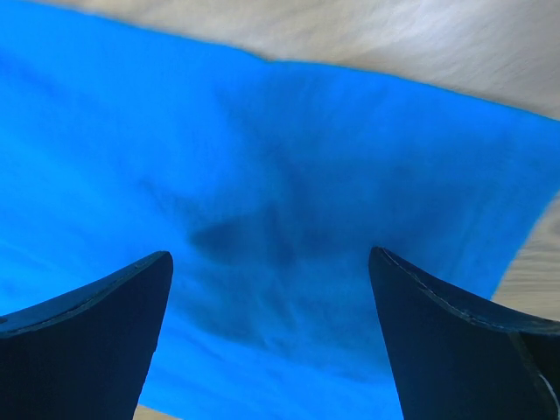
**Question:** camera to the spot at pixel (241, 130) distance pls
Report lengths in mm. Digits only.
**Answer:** 145

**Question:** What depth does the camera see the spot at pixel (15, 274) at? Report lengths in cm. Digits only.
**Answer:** 20

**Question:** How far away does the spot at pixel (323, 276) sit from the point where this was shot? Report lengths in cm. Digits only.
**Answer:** 16

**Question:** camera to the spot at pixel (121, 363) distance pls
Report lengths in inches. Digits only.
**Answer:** 4

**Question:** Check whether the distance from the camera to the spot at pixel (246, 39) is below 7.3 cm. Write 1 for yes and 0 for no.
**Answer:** 0

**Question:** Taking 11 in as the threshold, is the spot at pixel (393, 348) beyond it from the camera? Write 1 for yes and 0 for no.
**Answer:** 0

